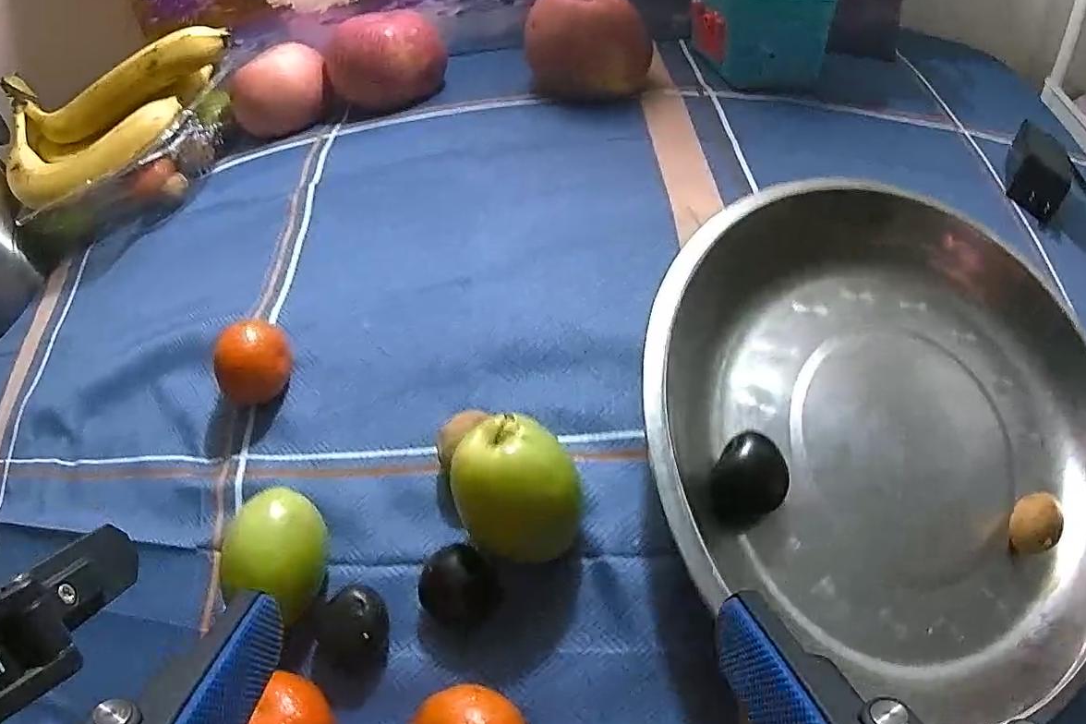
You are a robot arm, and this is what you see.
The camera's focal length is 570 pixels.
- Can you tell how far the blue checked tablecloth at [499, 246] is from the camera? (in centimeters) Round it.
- approx. 25 centimeters
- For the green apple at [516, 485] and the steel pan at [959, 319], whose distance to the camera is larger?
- the steel pan
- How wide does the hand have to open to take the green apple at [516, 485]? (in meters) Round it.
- approx. 0.04 meters
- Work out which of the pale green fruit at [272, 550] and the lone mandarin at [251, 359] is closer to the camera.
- the pale green fruit
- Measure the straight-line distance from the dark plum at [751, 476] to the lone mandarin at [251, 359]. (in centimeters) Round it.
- approx. 19 centimeters
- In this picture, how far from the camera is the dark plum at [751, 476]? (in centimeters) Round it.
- approx. 17 centimeters
